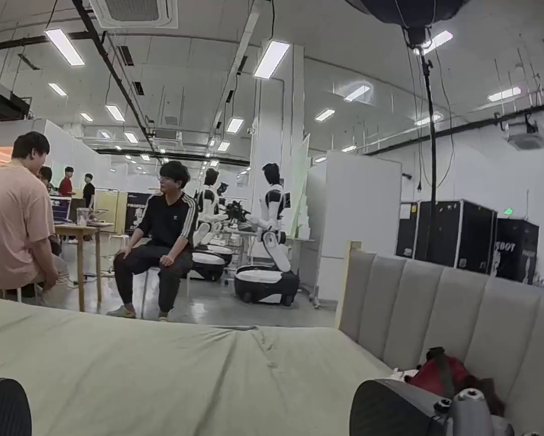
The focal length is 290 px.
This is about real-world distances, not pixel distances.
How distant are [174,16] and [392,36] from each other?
4552mm

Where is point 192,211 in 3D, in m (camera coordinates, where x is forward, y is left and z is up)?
(2.167, 0.609, 0.050)

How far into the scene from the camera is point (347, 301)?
1.144m

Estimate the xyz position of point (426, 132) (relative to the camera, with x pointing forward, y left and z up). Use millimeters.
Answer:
(7171, -4358, 2316)

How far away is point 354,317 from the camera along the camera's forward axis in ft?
3.533

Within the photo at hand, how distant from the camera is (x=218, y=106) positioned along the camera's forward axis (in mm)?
7756

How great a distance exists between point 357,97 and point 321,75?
118.3 centimetres

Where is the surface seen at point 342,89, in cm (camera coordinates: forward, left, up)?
(727.9, -205.7, 341.0)

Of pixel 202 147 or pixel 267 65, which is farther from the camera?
pixel 202 147

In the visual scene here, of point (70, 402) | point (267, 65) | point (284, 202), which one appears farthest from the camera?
point (267, 65)

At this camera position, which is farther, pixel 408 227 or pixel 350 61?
pixel 350 61

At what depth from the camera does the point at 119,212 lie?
6751 millimetres

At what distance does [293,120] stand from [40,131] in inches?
234.51

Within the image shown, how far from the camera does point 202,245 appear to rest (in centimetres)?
431.4

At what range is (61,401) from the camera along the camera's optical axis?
388mm

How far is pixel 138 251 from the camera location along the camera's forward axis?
198.9cm

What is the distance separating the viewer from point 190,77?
275.45 inches

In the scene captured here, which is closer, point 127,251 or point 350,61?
point 127,251

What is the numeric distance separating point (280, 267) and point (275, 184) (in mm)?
922

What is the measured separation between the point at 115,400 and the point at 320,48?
718.4 cm

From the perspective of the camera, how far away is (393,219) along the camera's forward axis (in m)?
3.353

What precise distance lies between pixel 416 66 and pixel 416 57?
57.0 centimetres

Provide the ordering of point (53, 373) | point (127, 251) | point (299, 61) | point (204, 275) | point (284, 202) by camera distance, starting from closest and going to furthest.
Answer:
point (53, 373) < point (127, 251) < point (284, 202) < point (204, 275) < point (299, 61)
